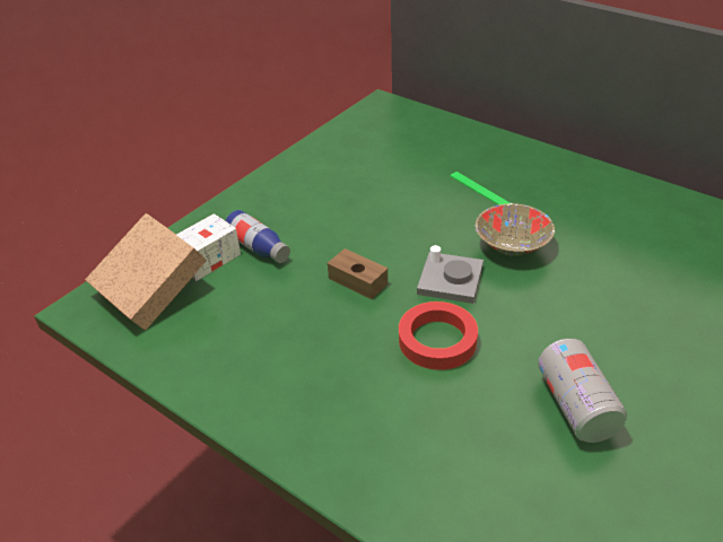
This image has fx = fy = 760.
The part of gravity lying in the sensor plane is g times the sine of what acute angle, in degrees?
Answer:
approx. 49 deg
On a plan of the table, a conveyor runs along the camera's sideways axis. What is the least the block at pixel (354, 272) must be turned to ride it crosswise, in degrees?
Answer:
approx. 51 deg
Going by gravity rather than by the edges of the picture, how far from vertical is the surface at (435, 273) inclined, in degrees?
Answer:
approx. 90 deg
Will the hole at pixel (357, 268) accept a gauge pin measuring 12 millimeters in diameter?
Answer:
yes
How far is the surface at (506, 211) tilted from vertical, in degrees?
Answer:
approx. 39 deg
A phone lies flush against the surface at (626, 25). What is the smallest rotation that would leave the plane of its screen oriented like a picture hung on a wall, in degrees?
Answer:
approx. 0 deg
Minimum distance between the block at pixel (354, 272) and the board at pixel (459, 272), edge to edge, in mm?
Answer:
approx. 48 millimeters
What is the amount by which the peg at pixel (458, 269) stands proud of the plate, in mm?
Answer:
approx. 13 millimeters
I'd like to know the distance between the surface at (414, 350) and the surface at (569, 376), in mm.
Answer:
approx. 209 millimeters
